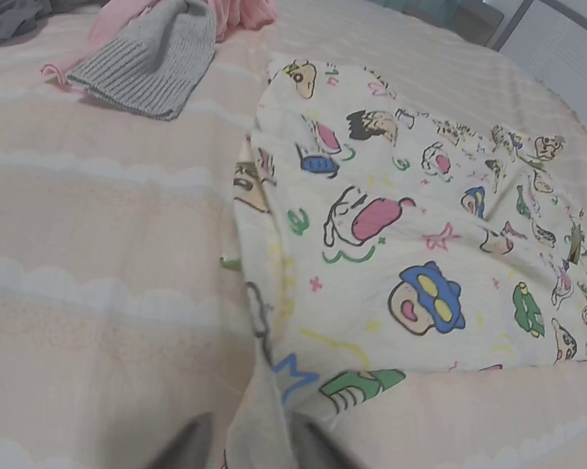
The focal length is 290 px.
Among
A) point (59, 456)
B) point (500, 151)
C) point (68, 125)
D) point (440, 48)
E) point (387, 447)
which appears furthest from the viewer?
point (440, 48)

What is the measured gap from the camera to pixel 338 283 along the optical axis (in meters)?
0.14

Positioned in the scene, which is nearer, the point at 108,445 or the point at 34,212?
the point at 108,445

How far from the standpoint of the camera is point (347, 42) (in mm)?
449

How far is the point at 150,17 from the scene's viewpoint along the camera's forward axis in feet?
0.68

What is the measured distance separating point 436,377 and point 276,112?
0.20m

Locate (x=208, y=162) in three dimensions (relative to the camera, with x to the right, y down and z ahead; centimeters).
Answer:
(-5.2, -4.6, 17.6)

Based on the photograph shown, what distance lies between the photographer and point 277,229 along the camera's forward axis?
11.4 cm

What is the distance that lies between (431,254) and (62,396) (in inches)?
7.70

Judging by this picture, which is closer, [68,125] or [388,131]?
[68,125]

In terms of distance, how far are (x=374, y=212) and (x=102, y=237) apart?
0.473ft

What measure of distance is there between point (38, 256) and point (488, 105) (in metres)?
0.76

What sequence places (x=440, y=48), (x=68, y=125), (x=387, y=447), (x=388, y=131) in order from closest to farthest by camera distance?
(x=387, y=447) → (x=68, y=125) → (x=388, y=131) → (x=440, y=48)

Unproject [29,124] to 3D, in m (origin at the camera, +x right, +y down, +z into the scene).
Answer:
(-0.179, -0.084, 0.149)

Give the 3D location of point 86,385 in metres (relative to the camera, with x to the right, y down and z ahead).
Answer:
(-0.081, 0.058, 0.087)

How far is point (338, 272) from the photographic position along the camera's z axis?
0.464 ft

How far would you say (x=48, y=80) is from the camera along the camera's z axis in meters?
0.18

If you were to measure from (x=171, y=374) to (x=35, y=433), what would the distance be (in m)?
0.06

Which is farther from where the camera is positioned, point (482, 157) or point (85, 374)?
point (482, 157)

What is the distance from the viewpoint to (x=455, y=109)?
1.425 ft

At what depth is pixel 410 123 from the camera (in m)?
0.29

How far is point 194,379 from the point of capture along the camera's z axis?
105 mm

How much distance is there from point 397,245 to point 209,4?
0.29m
